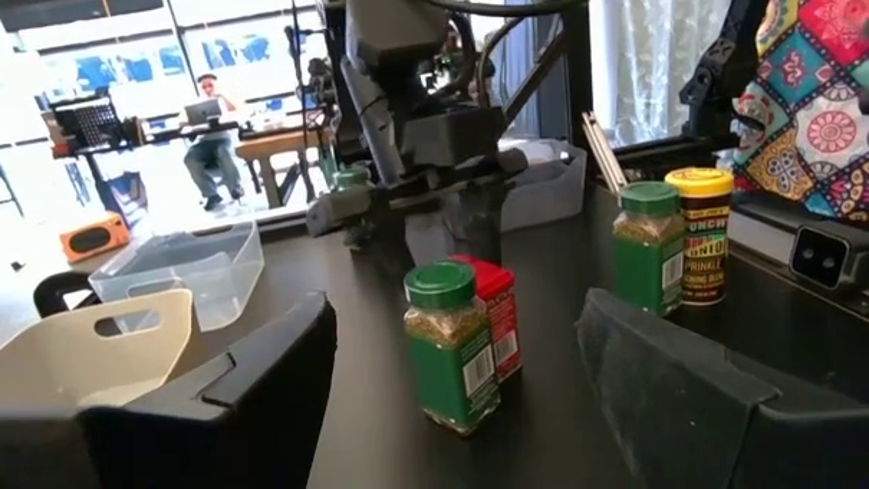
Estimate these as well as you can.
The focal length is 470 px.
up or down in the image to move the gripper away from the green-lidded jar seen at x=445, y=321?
up
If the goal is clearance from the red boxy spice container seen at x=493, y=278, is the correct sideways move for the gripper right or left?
left
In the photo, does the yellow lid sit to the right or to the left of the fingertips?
right
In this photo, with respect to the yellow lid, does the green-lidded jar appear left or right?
left
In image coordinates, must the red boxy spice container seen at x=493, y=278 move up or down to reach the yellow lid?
up
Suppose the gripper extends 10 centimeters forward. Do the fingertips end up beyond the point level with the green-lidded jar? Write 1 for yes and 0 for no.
0
